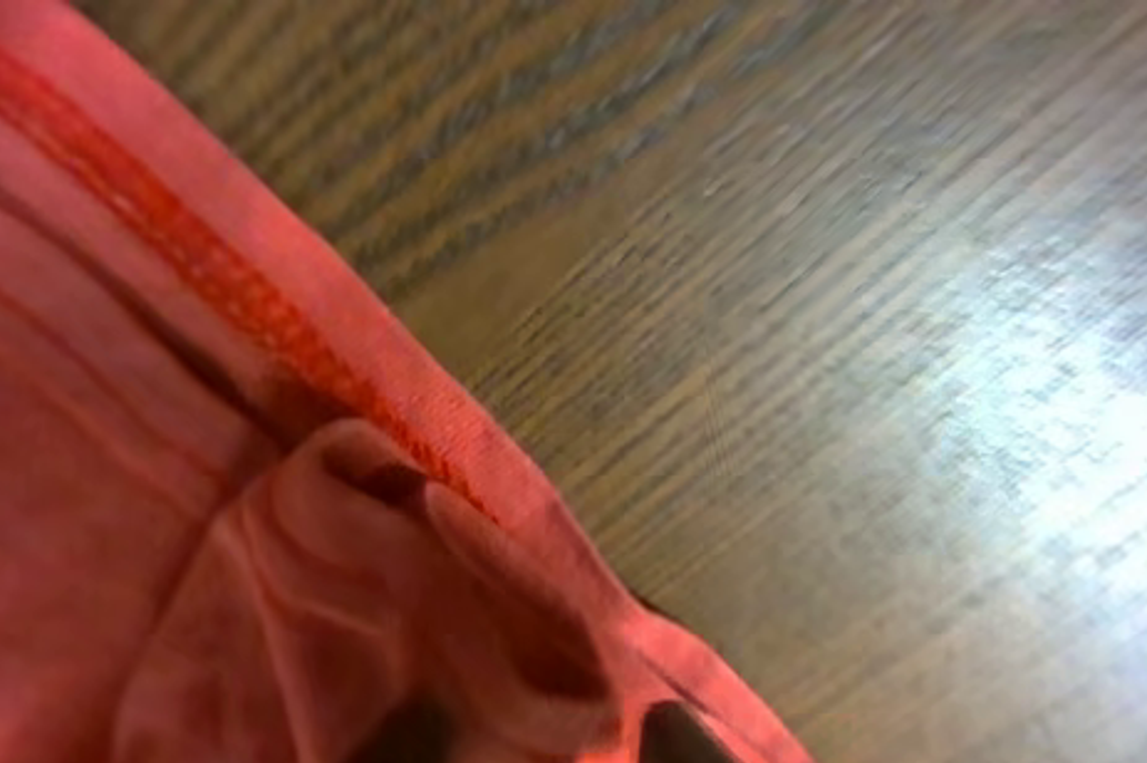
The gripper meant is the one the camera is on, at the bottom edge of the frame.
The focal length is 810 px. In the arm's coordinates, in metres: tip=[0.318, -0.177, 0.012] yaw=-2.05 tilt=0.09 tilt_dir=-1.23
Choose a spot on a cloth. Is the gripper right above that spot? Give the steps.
Cloth: at (162, 536)
Going straight down, the gripper lands at: (531, 667)
Offset right in the image ≈ -0.048 m
Offset up in the image ≈ 0.018 m
Image right, in the arm's axes = (cos(yaw), sin(yaw)) = (cos(-2.05), sin(-2.05)) = (-0.461, -0.887)
Image up, in the arm's axes = (-sin(yaw), cos(yaw)) = (0.887, -0.461)
Move = offset right × image right + offset up × image up = -0.048 × (-0.461, -0.887) + 0.018 × (0.887, -0.461) = (0.038, 0.034) m
Goal = tip + move = (0.318, -0.177) + (0.038, 0.034) = (0.356, -0.143) m
Distance to move = √(0.038² + 0.034²) = 0.051 m
Lined up (within 0.02 m)? 0.051 ≥ 0.02, so no
